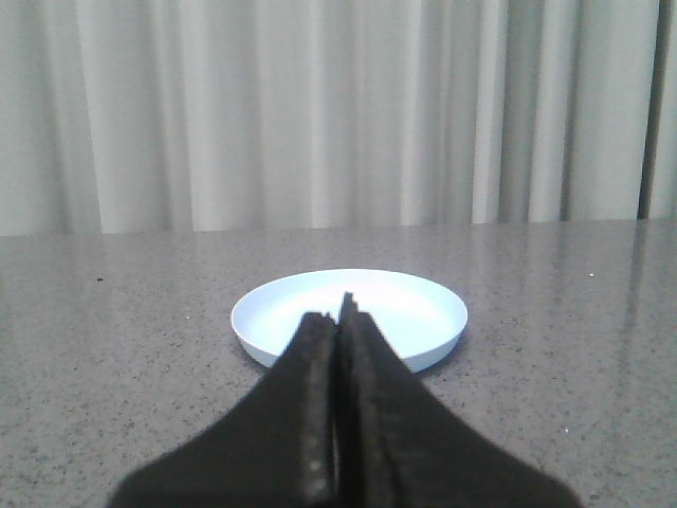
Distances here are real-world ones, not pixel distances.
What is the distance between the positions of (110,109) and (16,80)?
13.0cm

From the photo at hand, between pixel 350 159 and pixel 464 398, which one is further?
pixel 350 159

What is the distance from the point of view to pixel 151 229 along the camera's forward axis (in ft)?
2.52

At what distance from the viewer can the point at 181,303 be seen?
0.49 m

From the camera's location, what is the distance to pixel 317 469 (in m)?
0.06

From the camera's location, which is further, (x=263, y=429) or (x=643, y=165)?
(x=643, y=165)

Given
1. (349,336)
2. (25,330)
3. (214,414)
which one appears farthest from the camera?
(25,330)

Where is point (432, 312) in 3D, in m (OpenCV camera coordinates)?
(0.078, 0.069, 0.436)

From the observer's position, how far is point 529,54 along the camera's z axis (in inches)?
28.75

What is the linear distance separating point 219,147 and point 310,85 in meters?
0.15

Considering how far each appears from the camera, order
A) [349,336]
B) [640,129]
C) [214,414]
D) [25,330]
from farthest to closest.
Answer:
[640,129] > [25,330] > [214,414] > [349,336]

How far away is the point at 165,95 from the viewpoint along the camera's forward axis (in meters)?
0.72

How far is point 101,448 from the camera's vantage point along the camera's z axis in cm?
28.2

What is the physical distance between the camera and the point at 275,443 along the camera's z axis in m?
0.07

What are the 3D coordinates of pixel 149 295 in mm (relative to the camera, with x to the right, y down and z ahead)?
(-185, 63, 507)

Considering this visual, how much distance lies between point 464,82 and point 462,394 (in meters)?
0.52

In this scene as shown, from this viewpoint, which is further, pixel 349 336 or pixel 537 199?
pixel 537 199

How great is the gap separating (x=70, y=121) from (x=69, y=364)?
47.2 cm

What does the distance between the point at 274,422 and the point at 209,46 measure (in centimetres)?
69.5

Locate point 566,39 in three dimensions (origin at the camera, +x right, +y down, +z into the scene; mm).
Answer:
(312, -262, 718)

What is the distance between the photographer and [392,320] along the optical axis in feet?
1.43

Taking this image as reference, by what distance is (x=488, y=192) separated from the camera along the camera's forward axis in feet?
2.47
